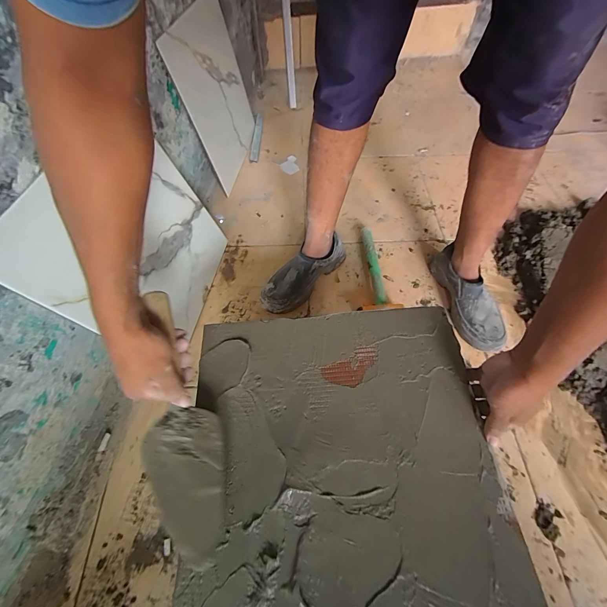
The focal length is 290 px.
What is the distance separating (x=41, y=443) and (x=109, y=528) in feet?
0.66

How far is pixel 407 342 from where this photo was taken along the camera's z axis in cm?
46.0

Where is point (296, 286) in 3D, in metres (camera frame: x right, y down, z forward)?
(-0.017, -0.042, 0.706)

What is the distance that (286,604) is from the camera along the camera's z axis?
314 mm

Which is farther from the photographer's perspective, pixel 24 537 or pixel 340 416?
pixel 24 537

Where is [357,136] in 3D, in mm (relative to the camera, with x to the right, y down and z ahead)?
(106, -326, 572)

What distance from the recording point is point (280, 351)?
17.95 inches

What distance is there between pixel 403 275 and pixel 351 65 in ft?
1.58

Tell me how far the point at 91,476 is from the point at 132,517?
0.390ft

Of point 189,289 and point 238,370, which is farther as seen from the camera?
point 189,289

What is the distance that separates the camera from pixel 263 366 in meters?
0.45

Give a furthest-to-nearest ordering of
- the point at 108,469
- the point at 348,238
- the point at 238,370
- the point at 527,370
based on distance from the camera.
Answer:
the point at 348,238
the point at 108,469
the point at 238,370
the point at 527,370

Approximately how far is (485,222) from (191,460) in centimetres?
68.0

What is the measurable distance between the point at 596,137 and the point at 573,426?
1149 mm

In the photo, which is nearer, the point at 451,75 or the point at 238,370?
the point at 238,370

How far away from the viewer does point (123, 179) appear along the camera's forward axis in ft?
0.88

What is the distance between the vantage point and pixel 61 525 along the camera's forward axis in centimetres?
52.9

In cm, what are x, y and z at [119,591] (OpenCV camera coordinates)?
(-30.9, 48.3, 49.1)

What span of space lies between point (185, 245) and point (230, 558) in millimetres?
588

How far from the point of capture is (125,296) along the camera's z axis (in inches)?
11.93

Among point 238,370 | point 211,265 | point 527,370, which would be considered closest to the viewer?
point 527,370

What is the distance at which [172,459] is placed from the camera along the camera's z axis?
0.36 m

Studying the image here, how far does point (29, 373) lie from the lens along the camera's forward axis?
0.45 meters
